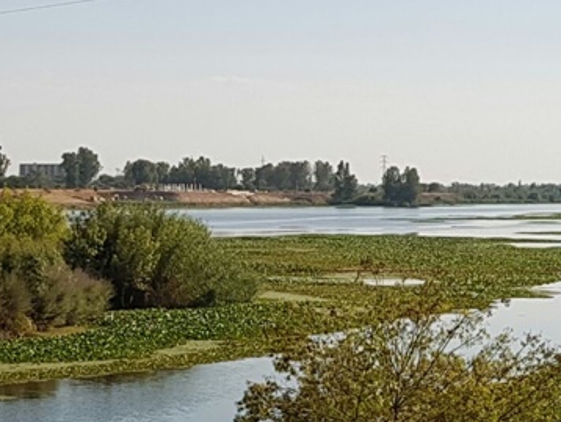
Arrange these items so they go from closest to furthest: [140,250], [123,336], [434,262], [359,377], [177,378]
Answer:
[359,377] → [177,378] → [123,336] → [140,250] → [434,262]

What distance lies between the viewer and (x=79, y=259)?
159 feet

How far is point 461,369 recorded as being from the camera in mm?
13586

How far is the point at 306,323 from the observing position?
46.8 feet

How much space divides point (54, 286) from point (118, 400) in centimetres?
1452

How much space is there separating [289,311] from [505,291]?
13883 millimetres

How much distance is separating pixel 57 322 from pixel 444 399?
31159 mm

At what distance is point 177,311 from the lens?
4693 centimetres

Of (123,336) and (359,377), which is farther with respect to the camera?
(123,336)

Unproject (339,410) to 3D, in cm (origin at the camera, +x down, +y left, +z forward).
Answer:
(199, -59, 1298)

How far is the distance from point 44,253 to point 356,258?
33.3m

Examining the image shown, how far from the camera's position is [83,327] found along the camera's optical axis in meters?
43.4

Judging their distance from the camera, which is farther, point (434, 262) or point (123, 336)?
point (434, 262)

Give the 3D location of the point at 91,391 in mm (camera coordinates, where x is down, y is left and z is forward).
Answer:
(4224, 4432, 30560)

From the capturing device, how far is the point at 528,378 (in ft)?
47.3

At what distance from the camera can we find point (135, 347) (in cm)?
3745

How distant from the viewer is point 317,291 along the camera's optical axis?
55.4 meters

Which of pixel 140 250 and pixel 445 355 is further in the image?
pixel 140 250

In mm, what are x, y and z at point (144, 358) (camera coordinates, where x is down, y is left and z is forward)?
(4019, 3702, 35612)

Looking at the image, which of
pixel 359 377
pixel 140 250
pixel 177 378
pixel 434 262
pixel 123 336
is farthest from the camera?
pixel 434 262

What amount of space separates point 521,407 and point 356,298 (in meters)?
4.36

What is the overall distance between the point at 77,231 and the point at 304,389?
3725cm

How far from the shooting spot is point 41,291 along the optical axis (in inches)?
1670
